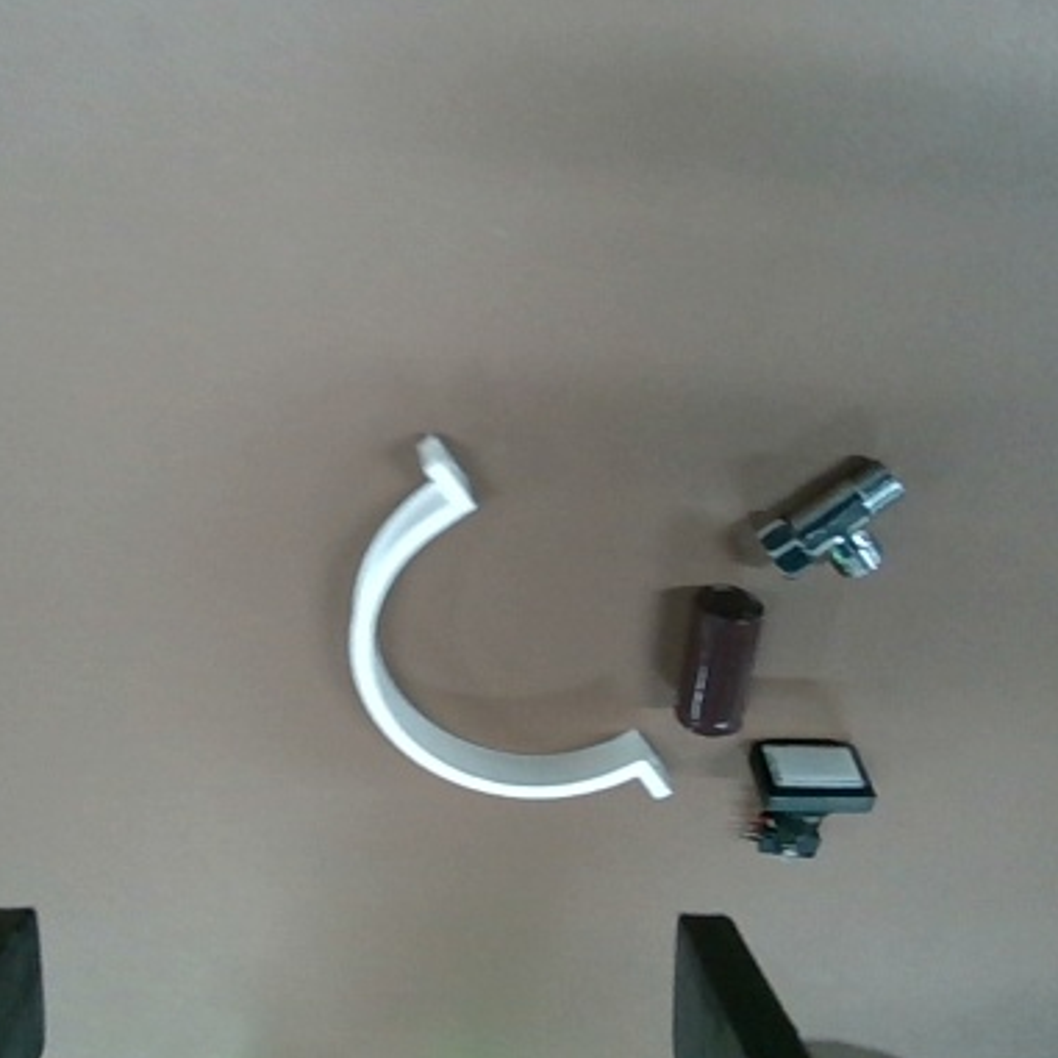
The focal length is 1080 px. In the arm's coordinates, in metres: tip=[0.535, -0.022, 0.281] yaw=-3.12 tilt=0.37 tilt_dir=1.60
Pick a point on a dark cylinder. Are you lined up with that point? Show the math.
Dark cylinder: at (728, 617)
Where the gripper would land: (393, 399)
Offset right in the image ≈ 0.137 m
Offset up in the image ≈ -0.092 m
Image right, in the arm's axes = (cos(yaw), sin(yaw)) = (cos(-3.12), sin(-3.12)) = (-1.000, -0.022)
Image up, in the arm's axes = (-sin(yaw), cos(yaw)) = (0.022, -1.000)
Move = offset right · image right + offset up · image up = 0.137 · (-1.000, -0.022) + (-0.092) · (0.022, -1.000) = (-0.139, 0.089) m
New position = tip + move = (0.535, -0.022) + (-0.139, 0.089) = (0.396, 0.067) m
Length of the move = √((-0.139)² + 0.089²) = 0.165 m
Lined up (within 0.02 m)? 0.165 ≥ 0.02, so no
